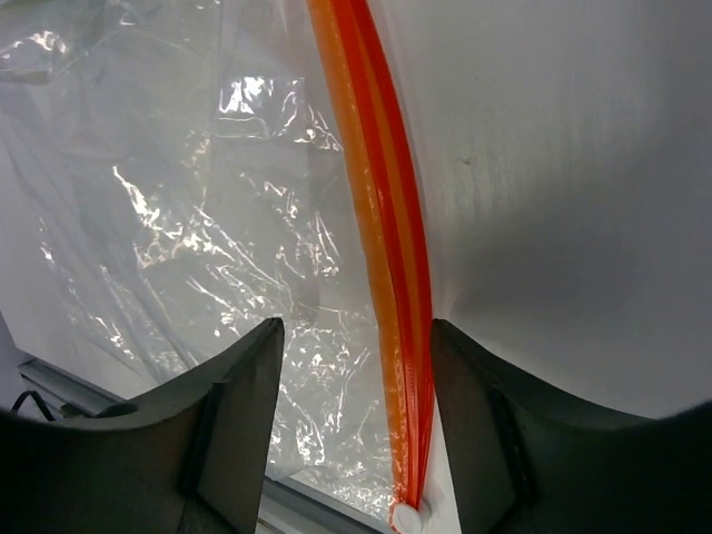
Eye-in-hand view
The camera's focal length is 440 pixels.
* **distance from camera to the spot at pixel (580, 97):** 0.110 m
* **distance from camera to the zipper at (391, 257):** 0.151 m
* **distance from camera to the spot at pixel (83, 340):** 0.429 m
* **distance from camera to the spot at pixel (384, 87):** 0.136 m
* **distance from camera to the spot at pixel (418, 76):** 0.134 m
* **distance from camera to the spot at pixel (565, 225):** 0.122 m
